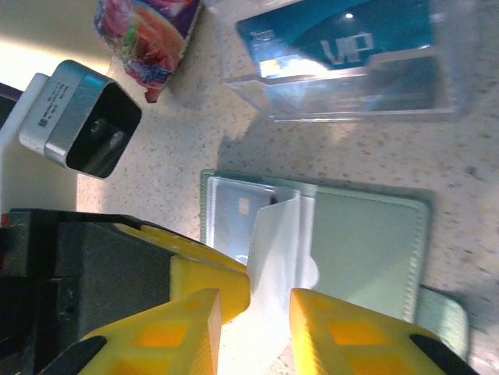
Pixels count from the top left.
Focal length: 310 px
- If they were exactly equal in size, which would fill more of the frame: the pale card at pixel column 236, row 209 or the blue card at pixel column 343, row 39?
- The blue card
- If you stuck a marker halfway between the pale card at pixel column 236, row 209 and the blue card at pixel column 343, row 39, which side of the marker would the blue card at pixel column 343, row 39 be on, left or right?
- Right
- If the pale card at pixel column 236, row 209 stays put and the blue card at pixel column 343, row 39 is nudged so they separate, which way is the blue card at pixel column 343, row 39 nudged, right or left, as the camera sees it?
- Right
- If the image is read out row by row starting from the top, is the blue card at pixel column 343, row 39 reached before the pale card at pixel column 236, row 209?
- Yes
